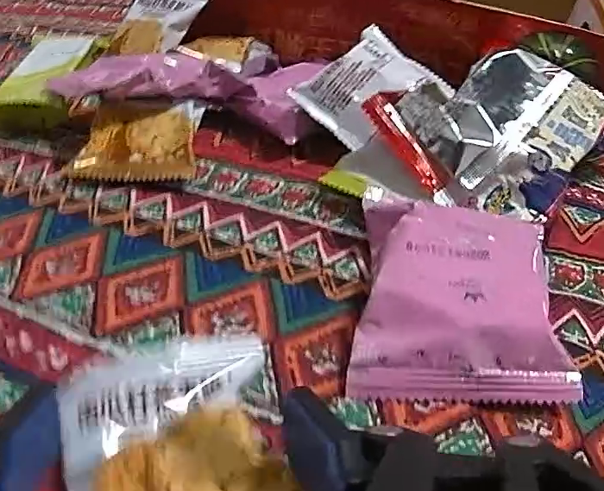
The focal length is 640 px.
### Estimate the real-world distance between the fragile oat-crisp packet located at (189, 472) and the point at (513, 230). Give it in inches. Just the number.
6.1

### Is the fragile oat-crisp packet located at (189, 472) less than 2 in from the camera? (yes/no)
No

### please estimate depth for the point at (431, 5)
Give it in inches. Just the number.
13.9

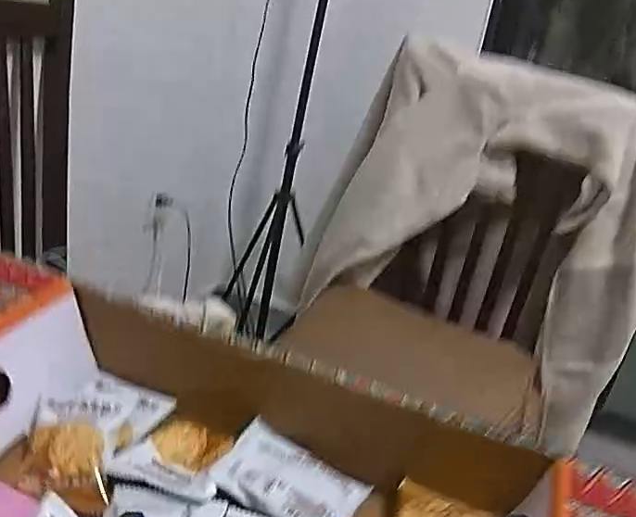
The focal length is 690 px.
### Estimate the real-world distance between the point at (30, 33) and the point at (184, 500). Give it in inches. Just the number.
35.1

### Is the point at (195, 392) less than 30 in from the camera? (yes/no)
Yes

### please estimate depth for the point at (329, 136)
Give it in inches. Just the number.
67.7

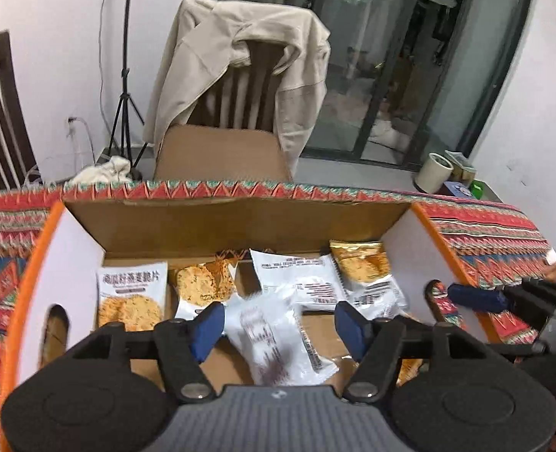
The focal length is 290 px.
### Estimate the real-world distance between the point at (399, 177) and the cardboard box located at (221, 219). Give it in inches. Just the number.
81.6

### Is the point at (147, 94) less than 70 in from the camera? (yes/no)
Yes

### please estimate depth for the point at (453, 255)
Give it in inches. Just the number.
8.6

